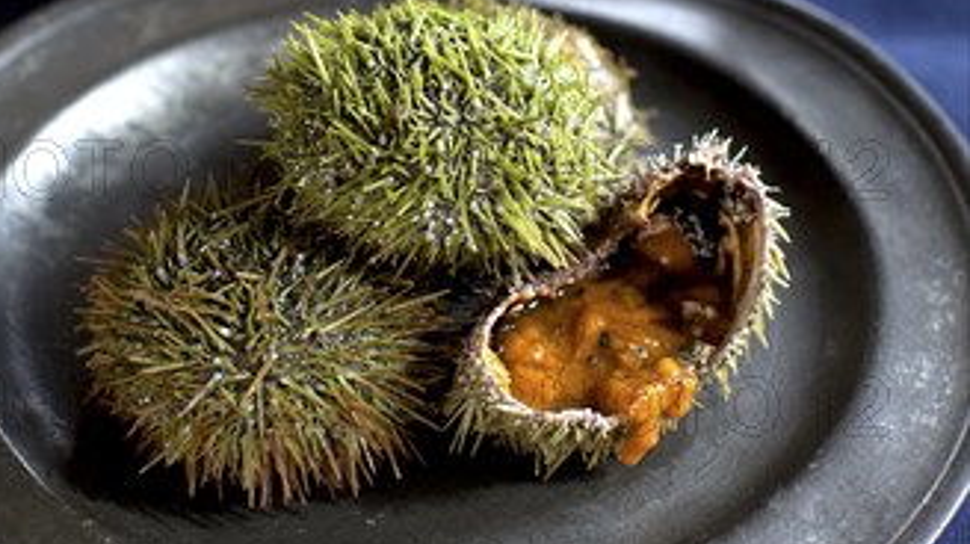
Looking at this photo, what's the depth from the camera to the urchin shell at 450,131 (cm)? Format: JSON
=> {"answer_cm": 58.0}
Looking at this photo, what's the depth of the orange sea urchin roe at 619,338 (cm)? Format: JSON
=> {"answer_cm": 58.2}
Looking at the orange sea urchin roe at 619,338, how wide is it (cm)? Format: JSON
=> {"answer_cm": 4.6}
